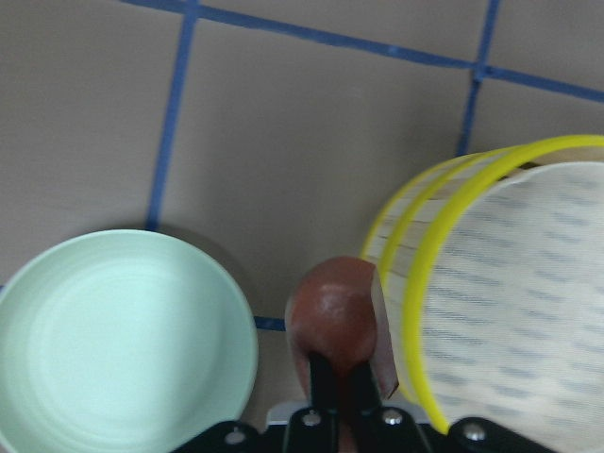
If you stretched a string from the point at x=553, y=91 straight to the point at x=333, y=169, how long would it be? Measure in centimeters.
21.2 cm or so.
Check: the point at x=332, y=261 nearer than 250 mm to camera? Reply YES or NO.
YES
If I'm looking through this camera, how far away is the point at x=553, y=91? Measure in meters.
It's 0.389 m away.
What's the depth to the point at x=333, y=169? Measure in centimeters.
Around 36.8 cm.
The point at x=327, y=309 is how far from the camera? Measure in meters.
0.145 m.
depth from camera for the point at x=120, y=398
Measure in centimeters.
35.2 cm or so.
